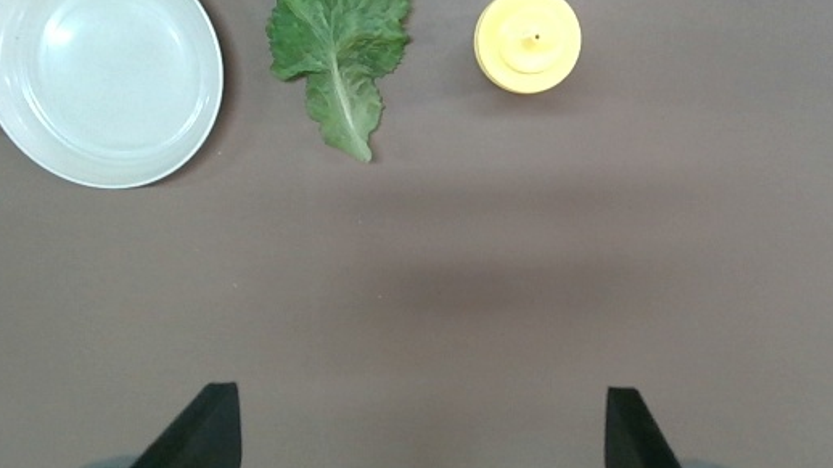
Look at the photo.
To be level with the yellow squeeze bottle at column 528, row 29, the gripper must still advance 20.5cm.
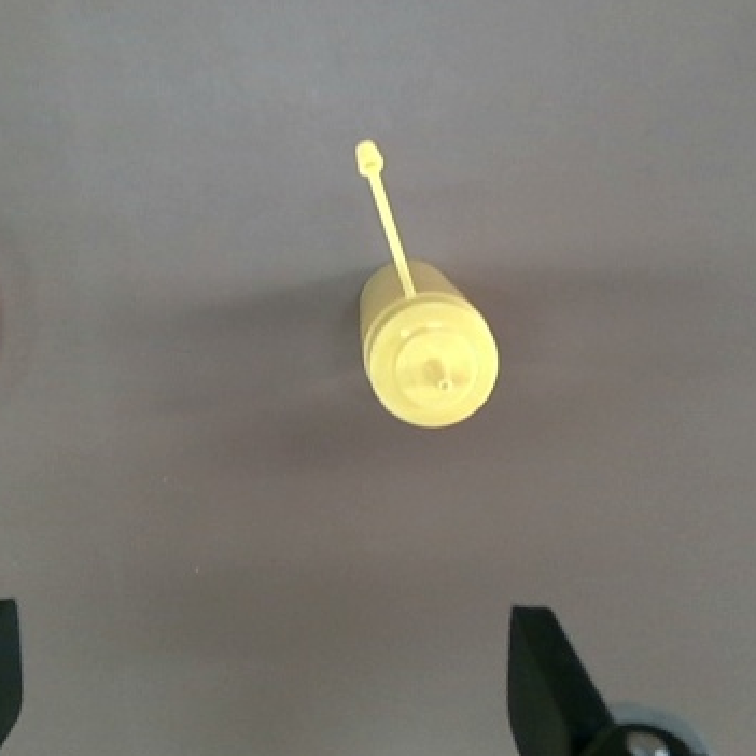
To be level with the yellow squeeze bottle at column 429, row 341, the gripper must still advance 22.0cm.
